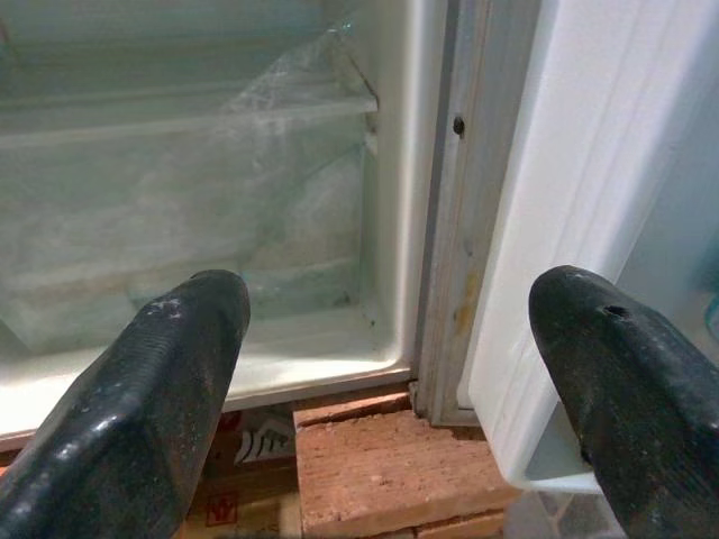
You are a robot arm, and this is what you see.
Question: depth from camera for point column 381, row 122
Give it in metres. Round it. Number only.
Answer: 0.35

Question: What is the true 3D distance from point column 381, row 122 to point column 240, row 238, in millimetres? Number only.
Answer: 163

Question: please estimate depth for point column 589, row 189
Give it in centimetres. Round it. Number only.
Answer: 18

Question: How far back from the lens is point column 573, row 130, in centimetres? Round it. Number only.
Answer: 18

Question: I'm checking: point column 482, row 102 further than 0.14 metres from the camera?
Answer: Yes

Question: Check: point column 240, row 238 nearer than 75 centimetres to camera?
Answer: Yes

